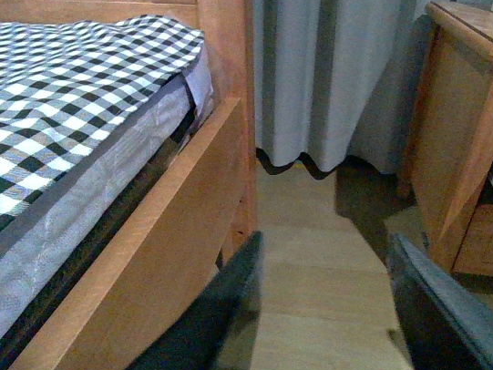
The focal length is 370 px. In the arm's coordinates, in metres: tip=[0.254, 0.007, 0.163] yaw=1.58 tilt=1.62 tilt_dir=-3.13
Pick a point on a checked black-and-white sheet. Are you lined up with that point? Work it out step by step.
Checked black-and-white sheet: at (74, 79)
Spot straight below the gripper: below the image
Gap right in the image ≈ -0.183 m
Gap up in the image ≈ 0.214 m
Image right, in the arm's axes = (cos(yaw), sin(yaw)) = (cos(1.58), sin(1.58)) = (-0.009, 1.000)
Image up, in the arm's axes = (-sin(yaw), cos(yaw)) = (-1.000, -0.009)
Move = gap right × image right + gap up × image up = -0.183 × (-0.009, 1.000) + 0.214 × (-1.000, -0.009) = (-0.212, -0.185) m
New position = tip + move = (0.254, 0.007) + (-0.212, -0.185) = (0.042, -0.178) m
Length of the move = √((-0.212)² + (-0.185)²) = 0.281 m
Lined up (within 0.02 m)? 0.281 ≥ 0.02, so no
